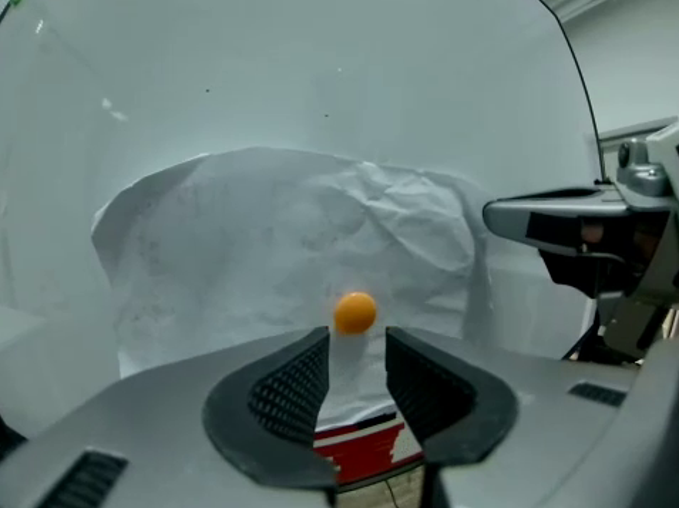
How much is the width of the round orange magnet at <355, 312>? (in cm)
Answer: 2.9 cm.
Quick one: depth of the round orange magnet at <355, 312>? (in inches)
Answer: 5.4 in.
